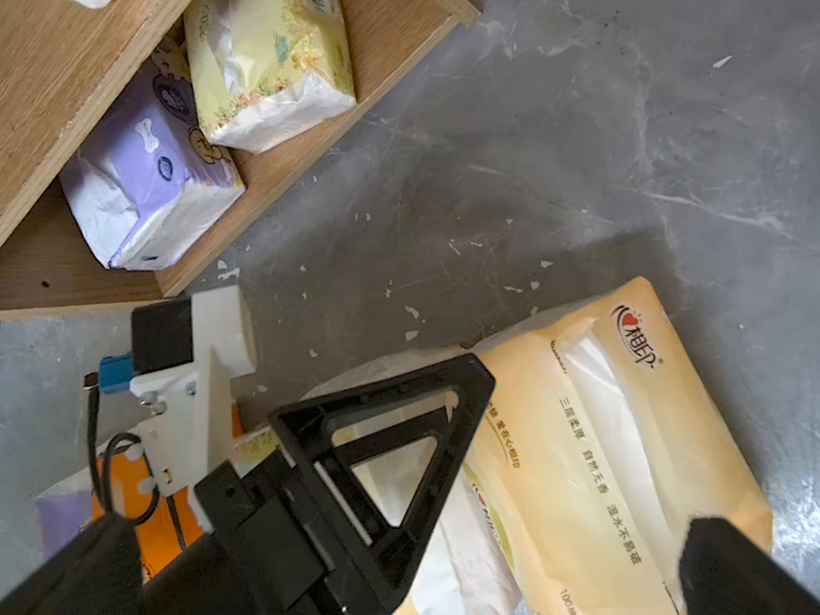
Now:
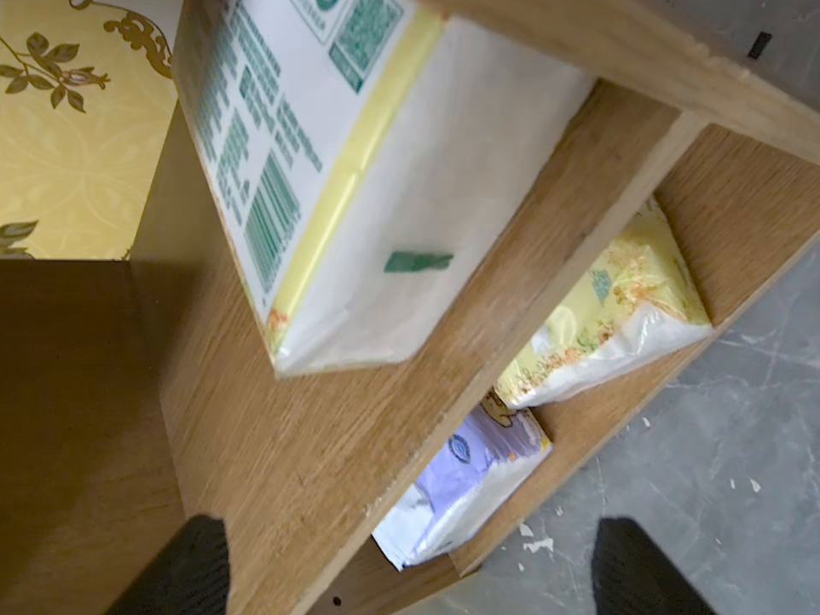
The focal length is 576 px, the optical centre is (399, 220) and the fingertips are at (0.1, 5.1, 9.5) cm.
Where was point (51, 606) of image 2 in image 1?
out of view
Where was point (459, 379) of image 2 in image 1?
[132, 28]
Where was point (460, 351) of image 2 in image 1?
[135, 10]
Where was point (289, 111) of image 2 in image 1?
out of view
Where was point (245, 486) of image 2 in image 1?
out of view
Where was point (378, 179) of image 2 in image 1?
out of view
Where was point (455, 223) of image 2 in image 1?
out of view
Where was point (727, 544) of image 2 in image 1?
[345, 256]
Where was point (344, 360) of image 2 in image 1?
out of view
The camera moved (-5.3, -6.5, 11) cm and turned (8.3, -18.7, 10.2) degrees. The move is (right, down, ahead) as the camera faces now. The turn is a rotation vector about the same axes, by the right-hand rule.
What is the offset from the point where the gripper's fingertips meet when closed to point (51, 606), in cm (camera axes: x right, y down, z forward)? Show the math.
Match in image 1: out of view, so can't triangulate
Depth: about 25.2 cm
Right of the camera: about -15.4 cm
Down from the camera: about 15.8 cm
Offset = (right, down, depth) - fingertips = (-15.4, 15.8, 25.2) - (0.1, 5.1, 9.5) = (-15.5, 10.7, 15.7) cm
Between the fingers? no
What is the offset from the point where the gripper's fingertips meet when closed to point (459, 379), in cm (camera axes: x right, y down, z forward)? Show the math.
Match in image 1: (132, 28)
Lens distortion: small, but non-square pixels can throw off triangulation
Depth: about 16.4 cm
Right of the camera: about 1.7 cm
Down from the camera: about 4.2 cm
Offset = (right, down, depth) - fingertips = (1.7, 4.2, 16.4) - (0.1, 5.1, 9.5) = (1.6, -0.9, 6.9) cm
Between the fingers? no
